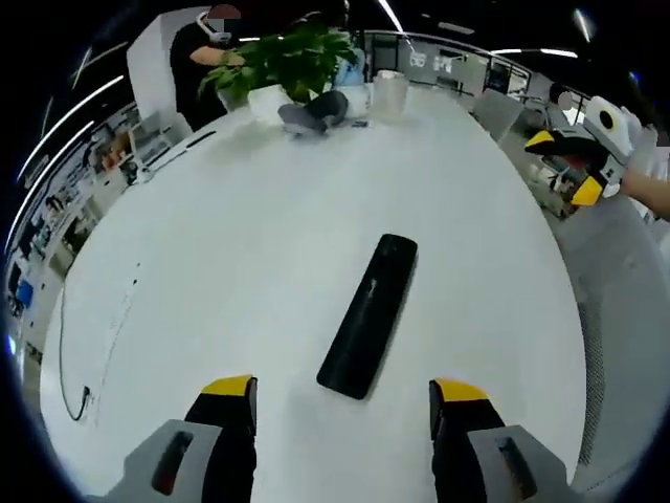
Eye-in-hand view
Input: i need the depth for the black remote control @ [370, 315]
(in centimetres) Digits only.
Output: 16.8
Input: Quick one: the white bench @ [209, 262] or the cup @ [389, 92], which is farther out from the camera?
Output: cup
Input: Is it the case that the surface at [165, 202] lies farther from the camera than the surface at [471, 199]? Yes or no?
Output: Yes
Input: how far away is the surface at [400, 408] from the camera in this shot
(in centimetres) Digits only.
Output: 13.8
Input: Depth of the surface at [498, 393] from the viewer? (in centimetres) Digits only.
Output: 13.3
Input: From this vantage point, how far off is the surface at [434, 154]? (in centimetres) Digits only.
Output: 35.0
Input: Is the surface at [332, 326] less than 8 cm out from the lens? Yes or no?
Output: No
